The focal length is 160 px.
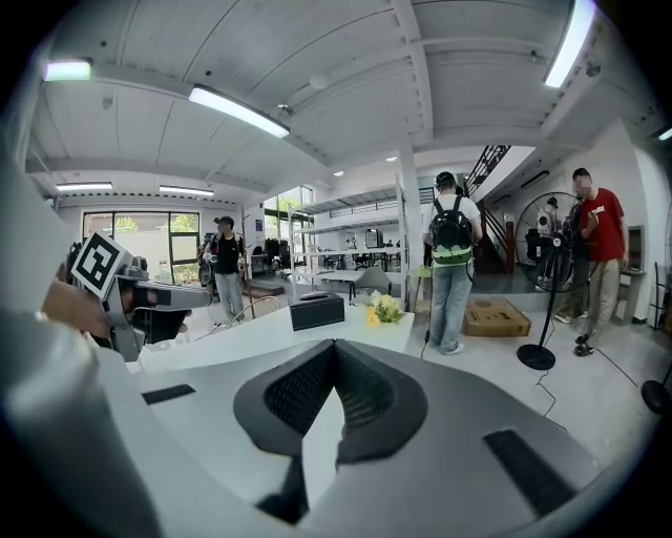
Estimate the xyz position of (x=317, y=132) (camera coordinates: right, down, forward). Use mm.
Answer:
(-312, -2060, 2015)

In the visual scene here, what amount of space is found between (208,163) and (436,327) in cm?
438.7

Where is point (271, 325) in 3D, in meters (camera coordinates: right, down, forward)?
(-0.262, 0.231, 0.581)

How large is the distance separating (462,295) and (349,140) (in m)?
2.752

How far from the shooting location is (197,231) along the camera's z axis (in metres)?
3.951

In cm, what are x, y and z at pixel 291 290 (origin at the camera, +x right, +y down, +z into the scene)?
(-108.5, 55.6, 360.7)

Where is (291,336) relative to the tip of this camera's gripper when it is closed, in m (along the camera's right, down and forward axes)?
(-0.149, 0.182, 0.390)

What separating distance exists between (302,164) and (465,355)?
396.6cm

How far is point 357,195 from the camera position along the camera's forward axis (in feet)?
7.386

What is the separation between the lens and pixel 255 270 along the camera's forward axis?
502.8 cm

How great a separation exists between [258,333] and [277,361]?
539 mm

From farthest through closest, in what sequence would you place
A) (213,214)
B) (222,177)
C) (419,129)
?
(213,214)
(222,177)
(419,129)

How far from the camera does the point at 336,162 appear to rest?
275.3 centimetres

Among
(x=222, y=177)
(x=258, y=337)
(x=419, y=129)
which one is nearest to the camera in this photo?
(x=258, y=337)

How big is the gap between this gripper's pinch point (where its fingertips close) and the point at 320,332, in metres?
0.455

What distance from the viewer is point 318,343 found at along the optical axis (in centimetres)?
10.1

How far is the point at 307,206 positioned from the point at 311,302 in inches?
93.74

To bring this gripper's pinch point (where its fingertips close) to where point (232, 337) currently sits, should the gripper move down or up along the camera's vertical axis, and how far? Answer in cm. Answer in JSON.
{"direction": "down", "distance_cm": 19.6}

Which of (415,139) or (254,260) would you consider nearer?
(415,139)

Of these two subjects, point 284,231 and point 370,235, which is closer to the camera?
point 370,235

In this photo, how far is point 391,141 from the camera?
2.166 m

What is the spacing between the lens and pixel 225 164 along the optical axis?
240.8 centimetres

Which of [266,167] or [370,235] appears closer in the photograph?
[266,167]

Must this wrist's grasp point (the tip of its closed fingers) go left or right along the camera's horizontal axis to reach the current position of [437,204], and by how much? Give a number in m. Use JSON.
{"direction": "right", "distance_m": 0.884}

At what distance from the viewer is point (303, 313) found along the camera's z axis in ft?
1.774

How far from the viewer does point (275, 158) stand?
8.491 feet

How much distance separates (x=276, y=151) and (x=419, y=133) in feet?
7.970
